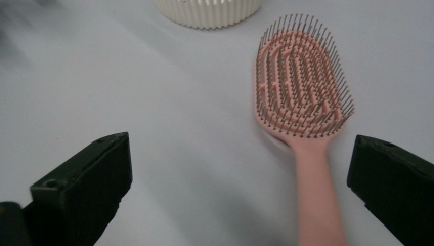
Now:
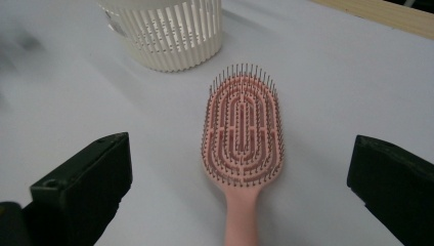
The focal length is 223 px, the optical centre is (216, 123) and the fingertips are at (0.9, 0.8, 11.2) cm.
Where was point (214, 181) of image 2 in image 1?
[275, 133]
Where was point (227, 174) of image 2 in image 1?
[289, 127]
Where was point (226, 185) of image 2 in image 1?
[291, 136]
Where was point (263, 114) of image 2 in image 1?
[317, 69]
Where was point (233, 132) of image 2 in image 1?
[288, 87]
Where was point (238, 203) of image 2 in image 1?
[307, 154]
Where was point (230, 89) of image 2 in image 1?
[281, 43]
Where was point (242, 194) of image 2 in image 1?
[310, 145]
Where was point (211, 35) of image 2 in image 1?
out of view
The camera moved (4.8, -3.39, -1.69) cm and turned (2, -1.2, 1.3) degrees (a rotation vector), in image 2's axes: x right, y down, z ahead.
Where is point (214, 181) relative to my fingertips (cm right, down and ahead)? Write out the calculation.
Match in image 1: (275, 133)
Lens distortion: small
With the camera's turn undone = (275, 133) rotated by (-2, 1.2, -1.3) degrees = (280, 139)
Parallax in x = 280 - 214 = 66 px
Pixels from centre = 280 - 216 = 64 px
Depth = (focal length × move right - pixels from centre × move ahead) / parallax = (223 × 4.8 - 64 × (-1.69)) / 66 = (1070.4 - (-108.16)) / 66 = 1178.56 / 66 = 17.9 cm
Right of the camera = (x - centre x) × depth / focal length = (214 - 216) × 17.9 / 223 = -0.2 cm
Down from the camera = (y - centre y) × depth / focal length = (181 - 123) × 17.9 / 223 = 4.7 cm
Offset = (right, down, depth) - fingertips = (-0.2, 4.7, 17.9) - (0.9, 0.8, 11.2) = (-1.1, 3.9, 6.7) cm
Between the fingers? no
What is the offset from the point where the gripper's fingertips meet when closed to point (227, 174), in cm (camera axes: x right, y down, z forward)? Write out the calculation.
Match in image 1: (289, 127)
Lens distortion: small
With the camera's turn undone = (289, 127) rotated by (-2, 1.2, -1.3) degrees = (294, 133)
Parallax in x = 294 - 227 = 67 px
Pixels from centre = 294 - 216 = 78 px
Depth = (focal length × move right - pixels from centre × move ahead) / parallax = (223 × 4.8 - 78 × (-1.69)) / 67 = (1070.4 - (-131.82)) / 67 = 1202.22 / 67 = 17.9 cm
Right of the camera = (x - centre x) × depth / focal length = (227 - 216) × 17.9 / 223 = 0.9 cm
Down from the camera = (y - centre y) × depth / focal length = (174 - 123) × 17.9 / 223 = 4.1 cm
Offset = (right, down, depth) - fingertips = (0.9, 4.1, 17.9) - (0.9, 0.8, 11.2) = (0.0, 3.3, 6.7) cm
Between the fingers? no
